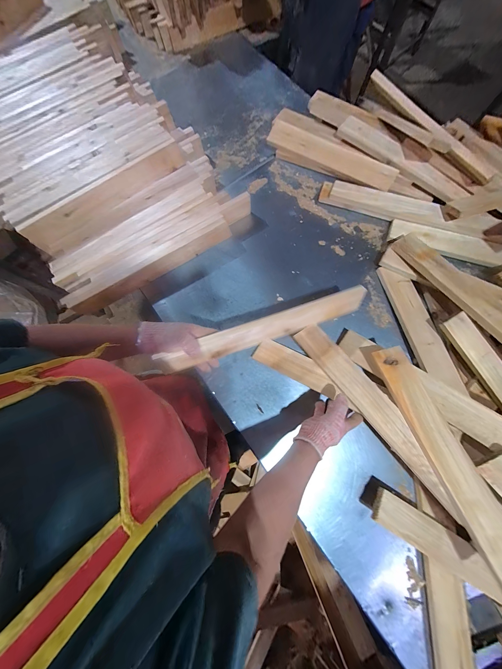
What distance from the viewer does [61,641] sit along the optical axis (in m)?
0.12

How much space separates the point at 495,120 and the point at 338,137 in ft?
1.38

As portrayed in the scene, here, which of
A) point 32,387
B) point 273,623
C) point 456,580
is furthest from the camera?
point 273,623

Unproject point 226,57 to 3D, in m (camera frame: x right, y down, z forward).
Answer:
(-0.106, -1.180, 0.921)

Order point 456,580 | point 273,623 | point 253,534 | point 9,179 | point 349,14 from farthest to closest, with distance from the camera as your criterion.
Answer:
point 273,623, point 349,14, point 9,179, point 456,580, point 253,534

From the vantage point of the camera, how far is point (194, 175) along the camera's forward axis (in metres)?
0.67

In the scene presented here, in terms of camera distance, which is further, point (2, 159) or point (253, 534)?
point (2, 159)

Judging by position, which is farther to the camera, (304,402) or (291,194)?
(291,194)

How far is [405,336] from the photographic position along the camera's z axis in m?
0.60

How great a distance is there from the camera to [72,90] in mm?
678

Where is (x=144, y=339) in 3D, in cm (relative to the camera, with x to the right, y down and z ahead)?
(-21.2, 0.9, 42.9)

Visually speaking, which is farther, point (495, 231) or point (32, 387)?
point (495, 231)

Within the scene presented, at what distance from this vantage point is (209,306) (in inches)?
25.27

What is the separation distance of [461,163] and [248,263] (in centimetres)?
65.2

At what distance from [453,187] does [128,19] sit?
1451mm

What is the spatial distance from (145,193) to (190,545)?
32.35 inches

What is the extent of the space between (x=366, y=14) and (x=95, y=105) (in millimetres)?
919

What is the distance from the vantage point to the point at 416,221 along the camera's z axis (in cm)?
65.7

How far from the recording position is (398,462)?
1.795 feet

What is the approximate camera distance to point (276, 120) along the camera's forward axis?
71.2 centimetres

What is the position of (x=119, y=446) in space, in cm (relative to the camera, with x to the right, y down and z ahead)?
(-12.0, 10.3, 19.7)

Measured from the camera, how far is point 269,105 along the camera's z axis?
79.7 centimetres

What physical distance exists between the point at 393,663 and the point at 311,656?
0.34m
